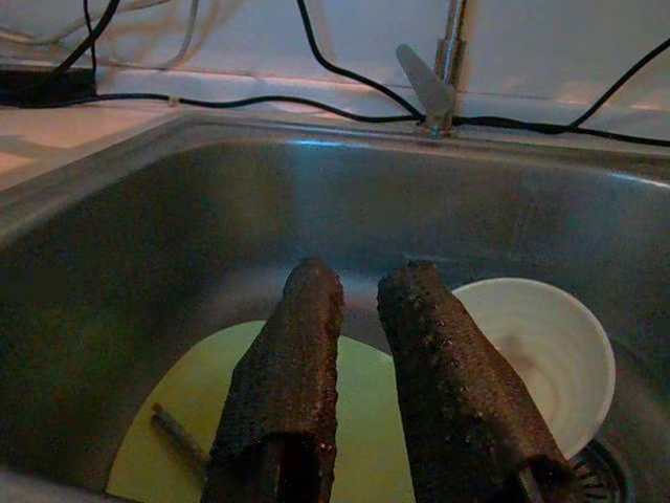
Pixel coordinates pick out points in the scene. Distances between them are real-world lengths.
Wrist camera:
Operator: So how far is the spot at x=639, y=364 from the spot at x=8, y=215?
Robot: Somewhere around 47.9 cm.
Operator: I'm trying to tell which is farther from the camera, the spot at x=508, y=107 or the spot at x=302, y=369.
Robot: The spot at x=508, y=107 is further away.
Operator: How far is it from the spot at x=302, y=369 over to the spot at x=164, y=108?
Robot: That's roughly 49.1 cm.
